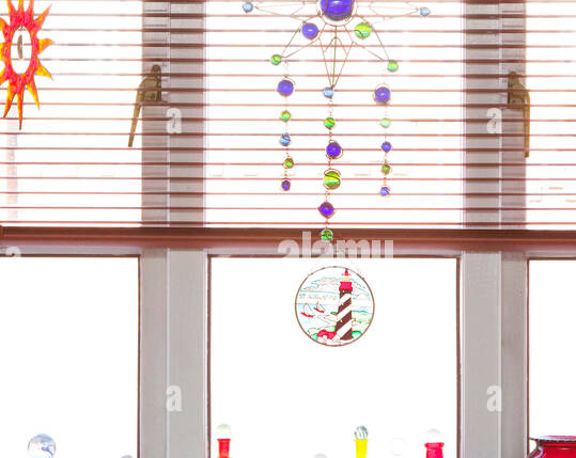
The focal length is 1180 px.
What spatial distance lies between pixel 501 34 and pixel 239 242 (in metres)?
0.58

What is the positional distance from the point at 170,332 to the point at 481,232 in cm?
57

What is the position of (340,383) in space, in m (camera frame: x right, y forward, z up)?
(0.09, 2.08, -0.27)

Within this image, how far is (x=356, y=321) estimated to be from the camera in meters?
2.06

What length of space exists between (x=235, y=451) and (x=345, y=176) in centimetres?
52

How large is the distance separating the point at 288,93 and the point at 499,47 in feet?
1.24

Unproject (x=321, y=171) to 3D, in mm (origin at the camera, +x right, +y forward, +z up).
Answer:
(58, 2054, 99)

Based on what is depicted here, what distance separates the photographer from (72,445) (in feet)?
6.84

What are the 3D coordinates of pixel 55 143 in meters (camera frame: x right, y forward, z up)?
(-0.40, 2.08, 0.15)

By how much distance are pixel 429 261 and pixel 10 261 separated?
29.2 inches

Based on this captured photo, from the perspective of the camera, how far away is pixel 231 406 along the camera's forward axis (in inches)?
81.9

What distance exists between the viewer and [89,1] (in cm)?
211

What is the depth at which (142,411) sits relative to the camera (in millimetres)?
2077

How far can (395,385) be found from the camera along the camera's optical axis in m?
2.08

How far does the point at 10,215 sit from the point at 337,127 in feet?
1.91

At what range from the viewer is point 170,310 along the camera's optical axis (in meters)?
2.08

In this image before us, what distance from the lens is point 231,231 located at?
6.63 feet

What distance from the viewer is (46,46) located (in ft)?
6.85
